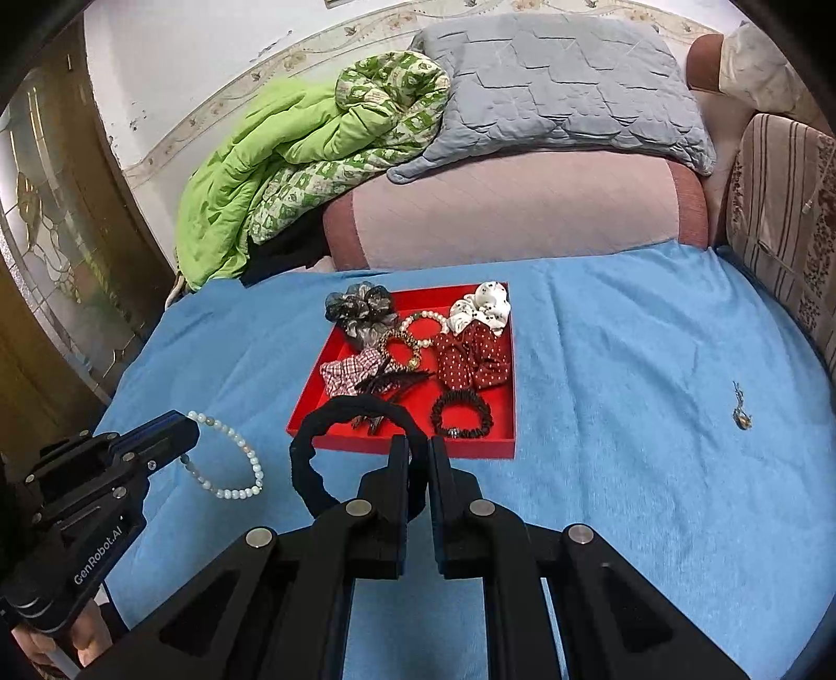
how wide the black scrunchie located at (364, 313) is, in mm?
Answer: Approximately 80 millimetres.
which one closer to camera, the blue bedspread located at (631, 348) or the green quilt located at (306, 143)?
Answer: The blue bedspread.
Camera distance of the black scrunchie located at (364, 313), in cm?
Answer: Approximately 41.2 centimetres.
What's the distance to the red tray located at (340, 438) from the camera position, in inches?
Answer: Approximately 12.1 inches.
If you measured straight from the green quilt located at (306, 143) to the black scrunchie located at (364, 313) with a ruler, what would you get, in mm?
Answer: Approximately 417 millimetres.
